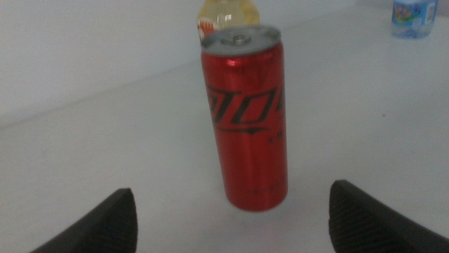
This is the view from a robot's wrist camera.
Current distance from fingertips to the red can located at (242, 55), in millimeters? 100
